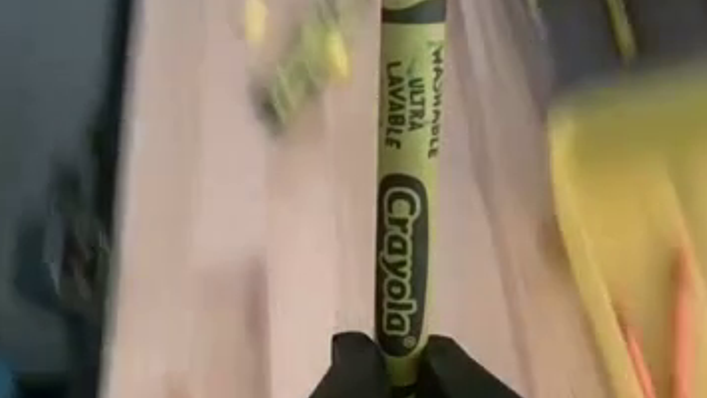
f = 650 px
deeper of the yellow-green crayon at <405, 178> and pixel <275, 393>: pixel <275, 393>
